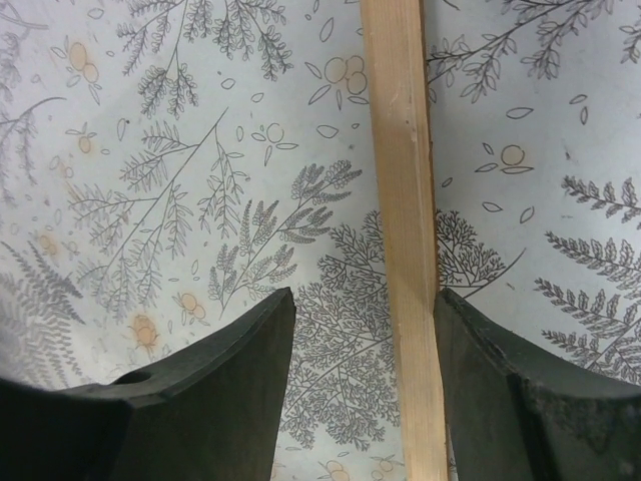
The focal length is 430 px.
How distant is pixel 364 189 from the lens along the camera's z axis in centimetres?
17.1

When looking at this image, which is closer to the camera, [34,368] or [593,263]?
[593,263]

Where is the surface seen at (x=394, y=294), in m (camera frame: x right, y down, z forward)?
(0.028, 0.020, 0.161)

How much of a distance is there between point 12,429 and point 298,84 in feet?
0.51

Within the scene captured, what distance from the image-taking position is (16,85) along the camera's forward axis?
24.6 centimetres

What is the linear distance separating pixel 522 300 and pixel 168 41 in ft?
0.59

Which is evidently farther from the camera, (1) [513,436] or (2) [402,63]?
(2) [402,63]

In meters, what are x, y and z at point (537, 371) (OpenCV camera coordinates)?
(0.039, 0.023, 0.073)

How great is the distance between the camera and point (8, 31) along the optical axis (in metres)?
0.24

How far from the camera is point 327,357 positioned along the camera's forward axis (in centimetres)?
20.4

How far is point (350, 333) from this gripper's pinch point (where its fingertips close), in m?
0.05

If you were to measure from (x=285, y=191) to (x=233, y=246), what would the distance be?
4.1cm

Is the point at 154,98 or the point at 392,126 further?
the point at 154,98

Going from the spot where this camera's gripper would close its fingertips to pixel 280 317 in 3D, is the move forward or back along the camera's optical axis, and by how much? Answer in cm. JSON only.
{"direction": "back", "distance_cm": 2.2}

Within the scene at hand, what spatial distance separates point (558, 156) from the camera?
0.14 meters

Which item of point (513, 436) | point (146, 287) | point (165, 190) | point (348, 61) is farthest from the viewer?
point (146, 287)

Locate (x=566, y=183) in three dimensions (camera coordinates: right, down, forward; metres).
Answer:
(0.082, -0.019, 0.136)

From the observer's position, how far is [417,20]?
0.441 ft

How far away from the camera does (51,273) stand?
28.3cm

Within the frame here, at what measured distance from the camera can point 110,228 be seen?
246 millimetres

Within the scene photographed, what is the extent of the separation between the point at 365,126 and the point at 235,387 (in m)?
0.11

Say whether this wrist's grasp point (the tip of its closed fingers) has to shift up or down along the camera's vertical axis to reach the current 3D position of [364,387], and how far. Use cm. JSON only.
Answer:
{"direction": "down", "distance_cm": 4.8}

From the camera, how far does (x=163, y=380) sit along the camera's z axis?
0.247 feet

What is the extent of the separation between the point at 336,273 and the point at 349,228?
21 mm

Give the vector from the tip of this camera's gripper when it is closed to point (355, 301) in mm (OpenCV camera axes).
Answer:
(1, 6, 39)

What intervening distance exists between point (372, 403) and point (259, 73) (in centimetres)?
15.3

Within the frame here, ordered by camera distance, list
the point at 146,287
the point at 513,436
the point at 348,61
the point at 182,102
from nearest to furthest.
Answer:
the point at 513,436, the point at 348,61, the point at 182,102, the point at 146,287
